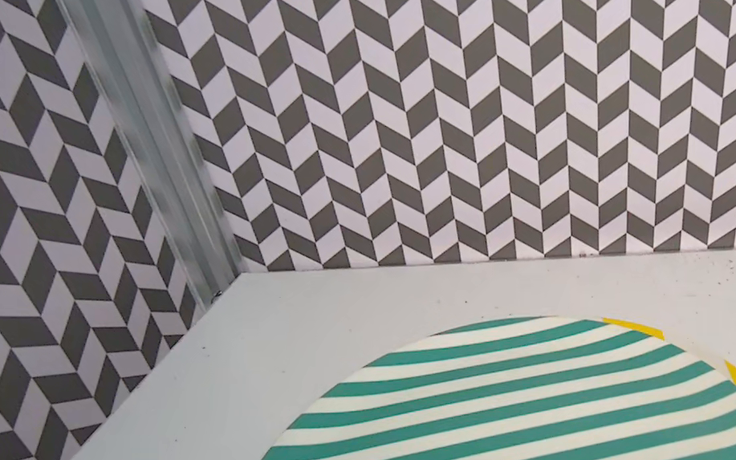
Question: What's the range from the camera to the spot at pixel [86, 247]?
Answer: 17.2 inches

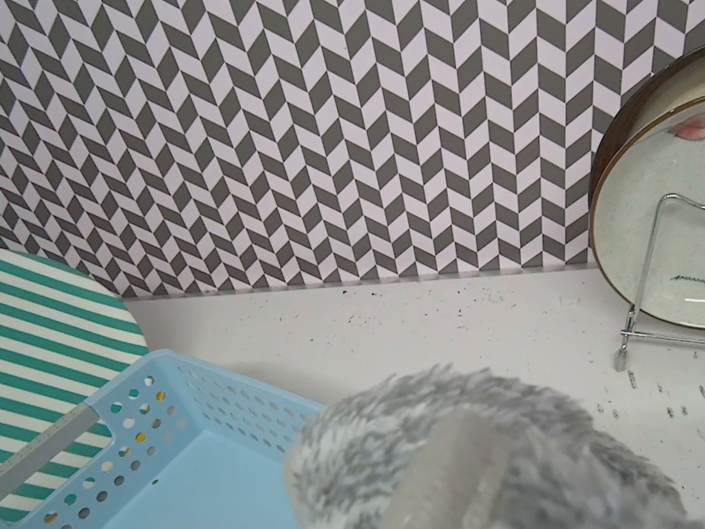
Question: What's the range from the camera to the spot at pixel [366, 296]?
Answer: 22.1 inches

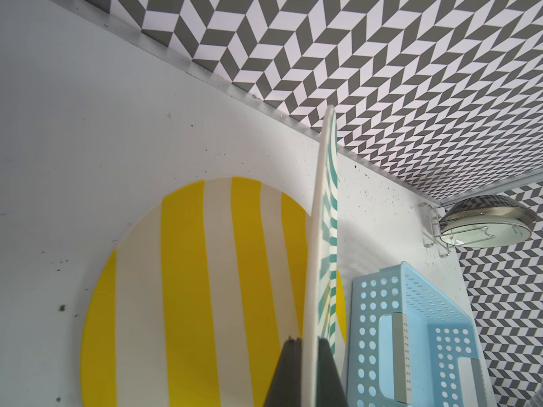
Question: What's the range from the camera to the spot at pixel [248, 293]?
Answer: 9.4 inches

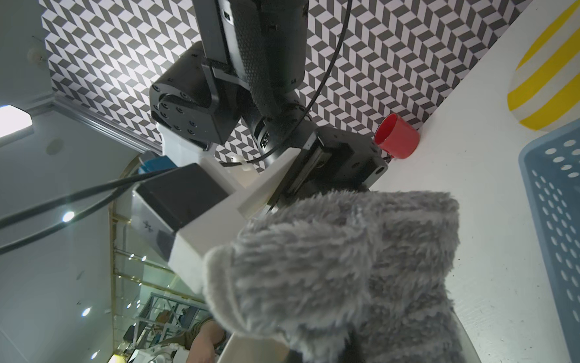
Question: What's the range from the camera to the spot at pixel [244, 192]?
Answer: 4.6 inches

